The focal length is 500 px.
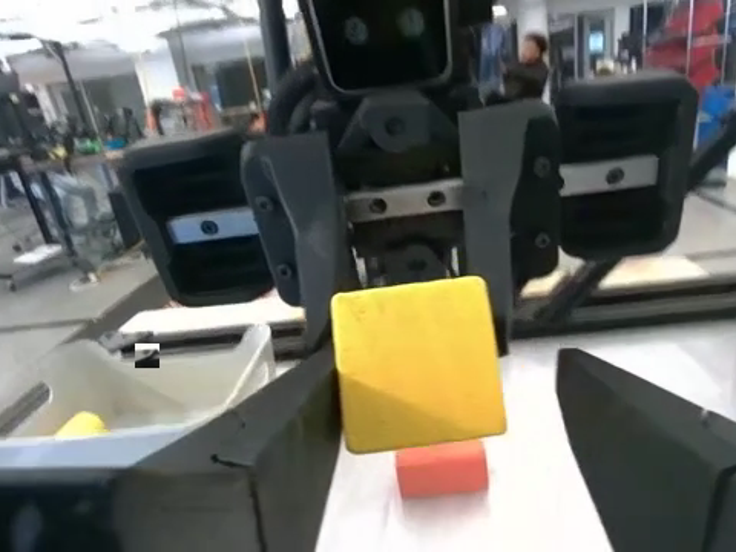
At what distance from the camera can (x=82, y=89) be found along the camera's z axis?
15.174 feet

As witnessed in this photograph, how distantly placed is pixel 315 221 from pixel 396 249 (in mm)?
38

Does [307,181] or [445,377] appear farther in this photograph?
[307,181]

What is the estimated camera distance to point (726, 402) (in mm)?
361

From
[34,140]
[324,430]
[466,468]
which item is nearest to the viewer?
[324,430]

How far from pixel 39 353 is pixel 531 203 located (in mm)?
3312

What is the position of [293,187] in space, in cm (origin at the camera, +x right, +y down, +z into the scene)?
(-2.1, -2.6, 14.7)

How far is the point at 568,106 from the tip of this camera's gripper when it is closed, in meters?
0.089

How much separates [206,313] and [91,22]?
195.04 inches

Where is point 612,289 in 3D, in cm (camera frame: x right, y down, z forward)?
(27.4, 1.5, 53.4)

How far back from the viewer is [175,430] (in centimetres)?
31.5

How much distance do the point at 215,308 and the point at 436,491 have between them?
1.467 feet

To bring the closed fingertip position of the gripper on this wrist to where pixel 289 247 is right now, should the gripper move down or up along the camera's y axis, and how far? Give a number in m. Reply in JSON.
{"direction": "up", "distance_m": 0.028}

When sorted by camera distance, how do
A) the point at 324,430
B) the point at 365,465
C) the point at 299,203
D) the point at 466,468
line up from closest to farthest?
the point at 324,430
the point at 299,203
the point at 466,468
the point at 365,465

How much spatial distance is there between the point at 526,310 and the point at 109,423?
0.416 m

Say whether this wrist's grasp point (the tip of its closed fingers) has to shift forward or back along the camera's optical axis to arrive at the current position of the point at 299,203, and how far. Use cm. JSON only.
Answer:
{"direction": "forward", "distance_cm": 3.8}

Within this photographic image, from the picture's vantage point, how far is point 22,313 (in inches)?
137.17

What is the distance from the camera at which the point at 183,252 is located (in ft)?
0.575

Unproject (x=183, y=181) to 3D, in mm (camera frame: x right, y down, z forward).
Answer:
(-59, -30, 165)

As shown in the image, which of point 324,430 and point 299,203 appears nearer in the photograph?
point 324,430

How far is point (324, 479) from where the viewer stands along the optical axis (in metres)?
0.089

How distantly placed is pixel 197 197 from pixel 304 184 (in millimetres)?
42

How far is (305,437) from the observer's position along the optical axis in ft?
0.252

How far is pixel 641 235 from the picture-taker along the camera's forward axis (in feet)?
0.527

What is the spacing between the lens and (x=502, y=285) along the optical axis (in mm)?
136

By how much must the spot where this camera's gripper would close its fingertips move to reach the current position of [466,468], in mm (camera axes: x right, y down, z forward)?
(46, 106, 212)

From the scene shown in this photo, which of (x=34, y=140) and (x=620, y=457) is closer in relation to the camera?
(x=620, y=457)
